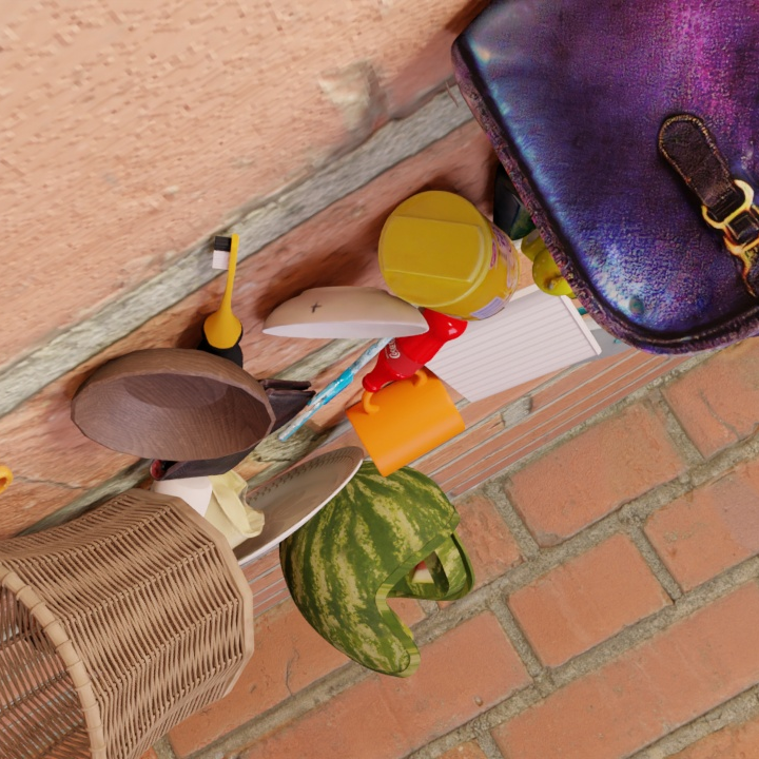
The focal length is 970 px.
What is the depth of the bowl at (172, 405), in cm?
56.6
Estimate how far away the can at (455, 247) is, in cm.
59.8
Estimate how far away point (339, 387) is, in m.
0.791
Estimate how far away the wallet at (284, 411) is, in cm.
76.7
